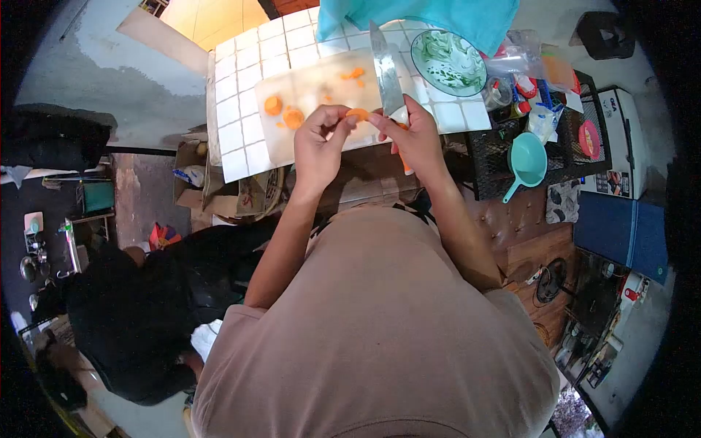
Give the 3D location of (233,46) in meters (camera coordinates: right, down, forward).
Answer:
(-0.329, -0.524, 0.488)

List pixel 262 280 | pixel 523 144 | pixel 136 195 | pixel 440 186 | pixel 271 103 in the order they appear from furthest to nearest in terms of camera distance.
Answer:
pixel 136 195
pixel 523 144
pixel 271 103
pixel 262 280
pixel 440 186

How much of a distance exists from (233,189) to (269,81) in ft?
1.51

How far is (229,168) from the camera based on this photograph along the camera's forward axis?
0.55 m

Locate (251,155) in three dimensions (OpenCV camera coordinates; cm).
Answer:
(-22.8, -15.4, 53.5)

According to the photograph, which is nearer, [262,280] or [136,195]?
[262,280]

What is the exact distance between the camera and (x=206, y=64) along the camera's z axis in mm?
502

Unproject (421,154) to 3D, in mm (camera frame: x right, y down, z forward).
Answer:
(111, -83, 283)

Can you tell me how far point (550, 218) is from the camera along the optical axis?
2.776 ft

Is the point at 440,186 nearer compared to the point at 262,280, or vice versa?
the point at 440,186

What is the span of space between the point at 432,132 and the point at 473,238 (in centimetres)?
17.6

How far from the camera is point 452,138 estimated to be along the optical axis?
3.690ft

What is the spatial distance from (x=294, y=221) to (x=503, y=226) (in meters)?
1.12

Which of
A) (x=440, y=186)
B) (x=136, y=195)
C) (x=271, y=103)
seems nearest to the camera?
(x=440, y=186)

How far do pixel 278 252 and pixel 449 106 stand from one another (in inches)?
20.26

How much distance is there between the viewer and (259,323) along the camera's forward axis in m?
0.24

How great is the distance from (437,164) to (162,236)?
6.959 ft

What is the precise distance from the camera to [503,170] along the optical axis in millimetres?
617

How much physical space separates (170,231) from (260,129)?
1618 millimetres

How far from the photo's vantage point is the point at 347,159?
1491mm

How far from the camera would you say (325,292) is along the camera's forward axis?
0.804 feet

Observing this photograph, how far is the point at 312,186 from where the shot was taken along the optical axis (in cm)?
31.7
